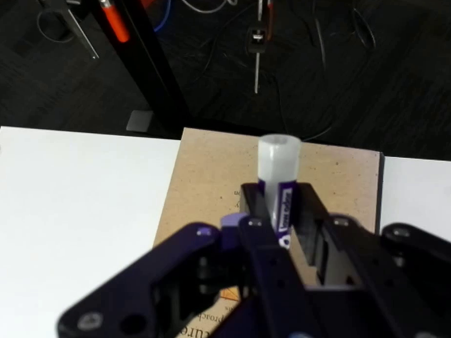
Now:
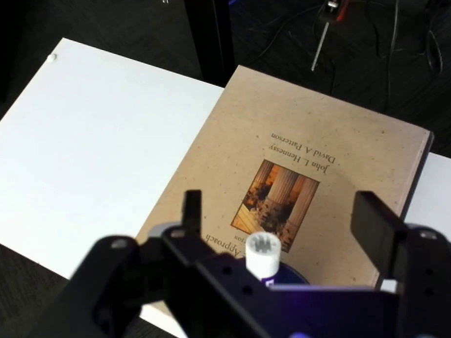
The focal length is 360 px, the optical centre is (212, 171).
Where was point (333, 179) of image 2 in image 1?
hidden
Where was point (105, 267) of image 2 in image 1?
on the gripper
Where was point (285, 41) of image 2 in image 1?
[223, 51]
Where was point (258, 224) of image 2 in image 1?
hidden
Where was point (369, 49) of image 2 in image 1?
[304, 40]
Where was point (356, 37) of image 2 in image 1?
[288, 31]
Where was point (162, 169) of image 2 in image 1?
[137, 239]
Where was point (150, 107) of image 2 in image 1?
[109, 178]
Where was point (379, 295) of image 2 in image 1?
on the gripper
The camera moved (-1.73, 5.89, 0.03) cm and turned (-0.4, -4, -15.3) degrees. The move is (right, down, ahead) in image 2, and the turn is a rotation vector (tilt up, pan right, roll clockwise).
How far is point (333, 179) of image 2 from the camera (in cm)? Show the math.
Same point in image 1: hidden, so can't triangulate
Depth by eye ≈ 30.8 cm
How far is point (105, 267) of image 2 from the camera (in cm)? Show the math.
Same point in image 1: it moves with the camera, so can't triangulate
Depth by eye ≈ 10.2 cm
